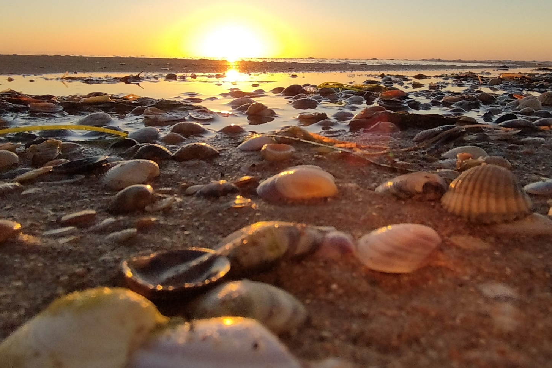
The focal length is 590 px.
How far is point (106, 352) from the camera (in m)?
0.09
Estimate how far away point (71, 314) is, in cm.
9.3
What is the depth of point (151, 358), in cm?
8.9
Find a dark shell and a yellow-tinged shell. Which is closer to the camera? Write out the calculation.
Dark shell: pixel (174, 275), depth ≈ 11.7 cm
Yellow-tinged shell: pixel (59, 360), depth ≈ 8.8 cm
Comparison: 8.8 < 11.7
Closer: yellow-tinged shell
